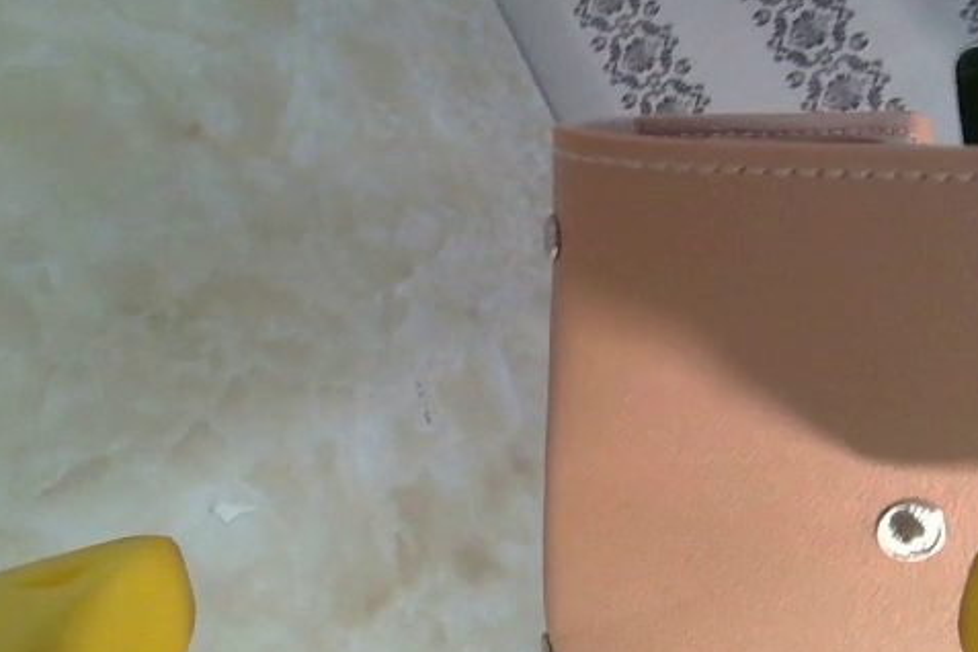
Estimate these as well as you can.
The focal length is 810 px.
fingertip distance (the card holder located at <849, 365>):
4.5 centimeters.
